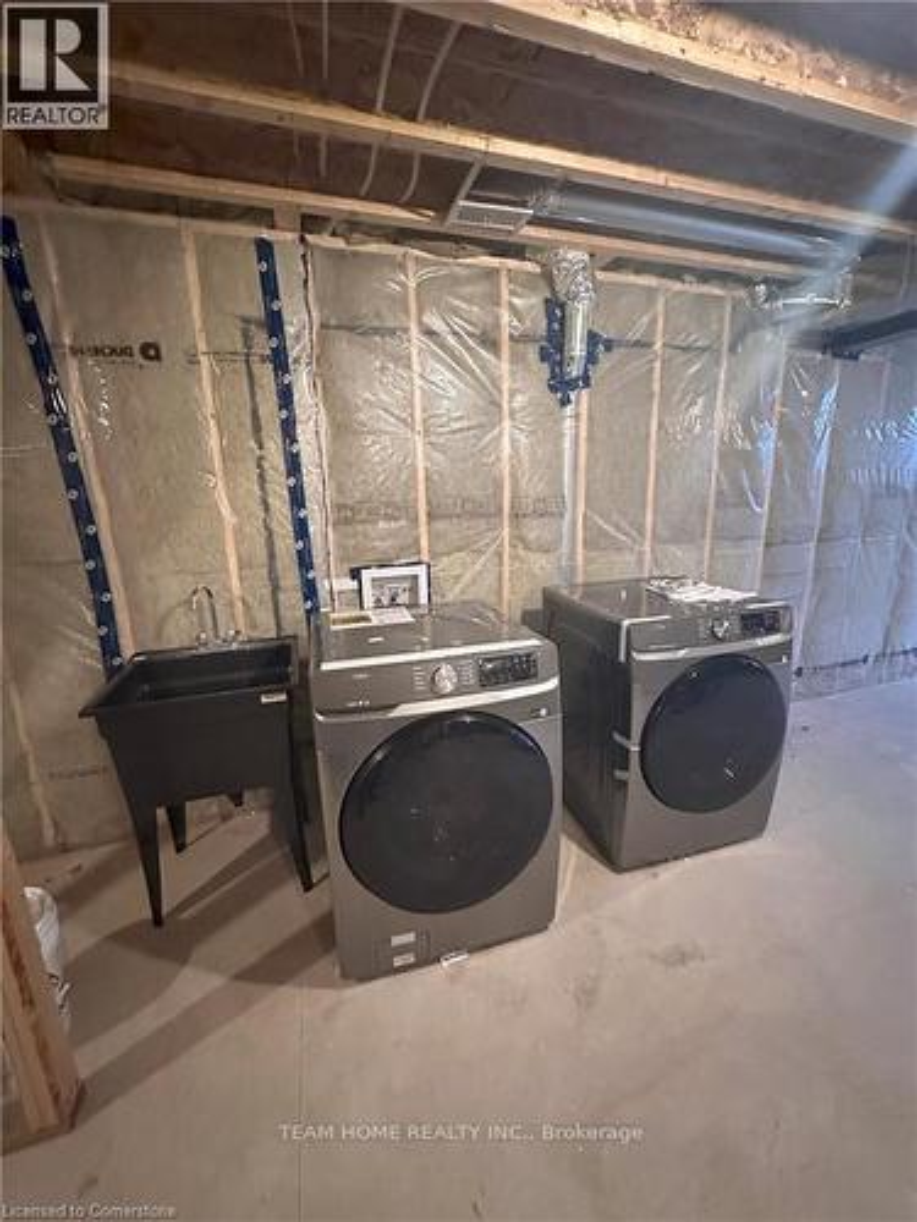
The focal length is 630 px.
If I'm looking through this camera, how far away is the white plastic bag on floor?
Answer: 173 cm
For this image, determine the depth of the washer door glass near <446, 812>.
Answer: 178 cm
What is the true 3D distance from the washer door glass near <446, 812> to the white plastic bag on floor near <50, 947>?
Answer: 114 cm
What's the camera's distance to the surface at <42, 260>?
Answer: 210 cm
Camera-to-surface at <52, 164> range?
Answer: 192 cm
